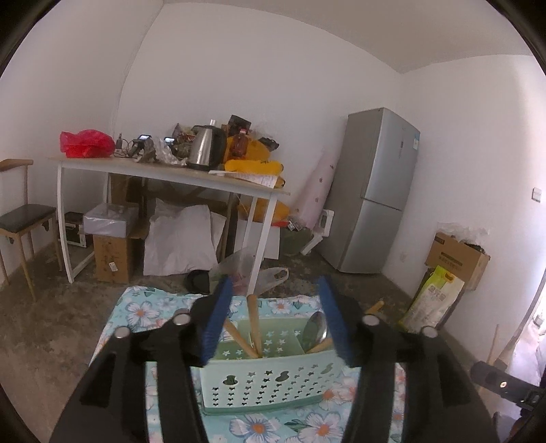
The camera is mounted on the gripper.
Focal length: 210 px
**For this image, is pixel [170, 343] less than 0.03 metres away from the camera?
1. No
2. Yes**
1. No

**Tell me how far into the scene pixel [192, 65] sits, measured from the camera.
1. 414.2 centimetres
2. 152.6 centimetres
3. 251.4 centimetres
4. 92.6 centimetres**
2. 152.6 centimetres

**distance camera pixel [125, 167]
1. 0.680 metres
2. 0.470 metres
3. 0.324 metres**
1. 0.680 metres

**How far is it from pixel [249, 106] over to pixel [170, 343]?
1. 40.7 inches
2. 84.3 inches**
2. 84.3 inches

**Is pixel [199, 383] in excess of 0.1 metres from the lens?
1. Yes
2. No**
1. Yes

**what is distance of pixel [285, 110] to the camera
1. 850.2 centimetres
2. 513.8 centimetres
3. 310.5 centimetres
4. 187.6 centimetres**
4. 187.6 centimetres

